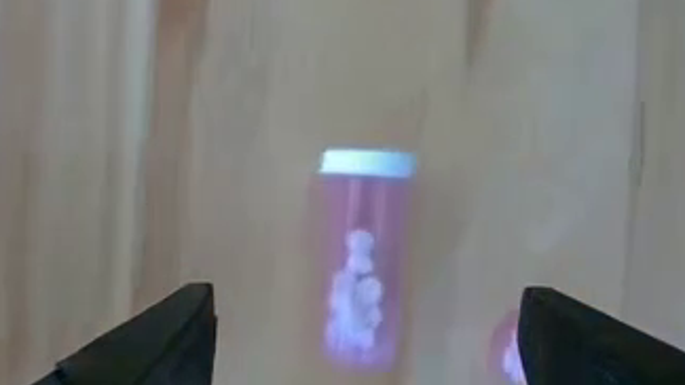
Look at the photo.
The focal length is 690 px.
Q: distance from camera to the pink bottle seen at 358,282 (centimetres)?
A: 22.9 cm
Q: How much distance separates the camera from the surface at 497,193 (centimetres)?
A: 24.8 cm
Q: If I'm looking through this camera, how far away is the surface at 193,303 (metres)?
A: 0.096 m
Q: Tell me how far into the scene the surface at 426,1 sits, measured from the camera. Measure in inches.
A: 9.2 in
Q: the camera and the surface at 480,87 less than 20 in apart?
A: Yes
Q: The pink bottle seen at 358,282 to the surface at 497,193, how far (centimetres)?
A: 6.1 cm
